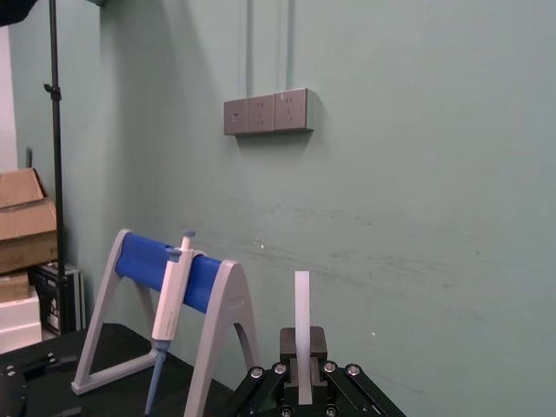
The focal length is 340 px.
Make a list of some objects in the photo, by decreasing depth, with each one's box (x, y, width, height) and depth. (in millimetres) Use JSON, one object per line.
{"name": "brown cardboard box", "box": [0, 169, 57, 105], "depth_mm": 1515}
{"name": "brown cardboard box", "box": [0, 272, 29, 30], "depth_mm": 1447}
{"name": "white box", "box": [0, 287, 40, 45], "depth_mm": 1426}
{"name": "white box", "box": [0, 321, 42, 33], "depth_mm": 1416}
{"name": "black box", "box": [29, 262, 57, 73], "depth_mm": 1104}
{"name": "blue and white pipette stand", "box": [71, 229, 190, 188], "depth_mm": 445}
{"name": "white pipette", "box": [145, 231, 50, 185], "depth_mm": 445}

